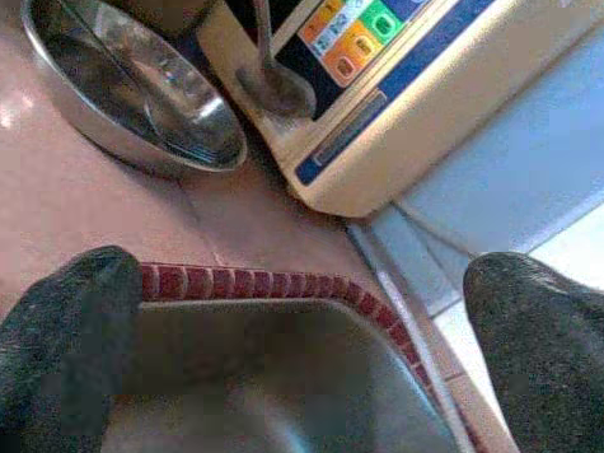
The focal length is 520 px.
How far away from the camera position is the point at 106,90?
1.088 feet

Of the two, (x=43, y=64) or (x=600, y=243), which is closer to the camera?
(x=43, y=64)

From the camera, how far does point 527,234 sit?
45.7cm

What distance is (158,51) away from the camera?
14.94 inches

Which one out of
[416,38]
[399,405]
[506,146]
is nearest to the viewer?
[416,38]

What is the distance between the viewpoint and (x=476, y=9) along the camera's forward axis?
0.334 metres

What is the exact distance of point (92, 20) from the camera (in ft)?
1.129

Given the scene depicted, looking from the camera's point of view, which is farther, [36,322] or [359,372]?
[359,372]

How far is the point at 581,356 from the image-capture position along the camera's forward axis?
0.072 metres

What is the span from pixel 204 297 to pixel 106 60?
0.190m

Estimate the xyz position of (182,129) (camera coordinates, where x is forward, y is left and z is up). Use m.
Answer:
(0.371, 0.089, 0.072)

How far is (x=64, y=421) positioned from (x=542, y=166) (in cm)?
46.8

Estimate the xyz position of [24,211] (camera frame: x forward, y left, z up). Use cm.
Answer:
(22.0, 12.5, 0.7)

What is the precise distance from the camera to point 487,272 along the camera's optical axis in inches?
3.86

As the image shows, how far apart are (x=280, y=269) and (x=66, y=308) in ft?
0.938

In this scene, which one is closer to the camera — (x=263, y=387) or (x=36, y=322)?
(x=36, y=322)

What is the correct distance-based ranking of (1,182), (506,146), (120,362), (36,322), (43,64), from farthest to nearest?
(506,146) > (43,64) > (1,182) > (120,362) > (36,322)

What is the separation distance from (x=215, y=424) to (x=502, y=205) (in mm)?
313

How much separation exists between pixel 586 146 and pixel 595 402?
0.435 m

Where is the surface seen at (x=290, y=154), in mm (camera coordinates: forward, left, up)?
(400, 10, 56)

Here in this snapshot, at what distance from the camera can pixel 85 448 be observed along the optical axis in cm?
7.3

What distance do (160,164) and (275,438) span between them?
0.257m

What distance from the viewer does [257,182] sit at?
41.3cm
